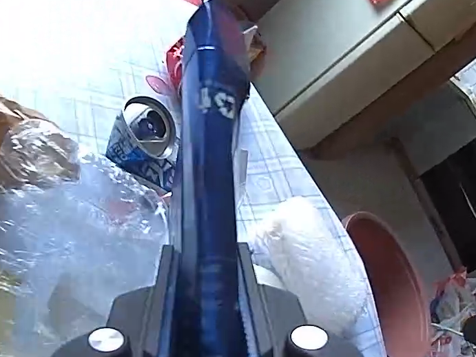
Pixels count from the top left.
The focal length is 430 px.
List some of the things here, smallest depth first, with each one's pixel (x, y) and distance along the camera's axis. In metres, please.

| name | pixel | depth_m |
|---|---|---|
| blue aluminum can | [142, 142] | 0.327 |
| clear plastic bag | [309, 261] | 0.329 |

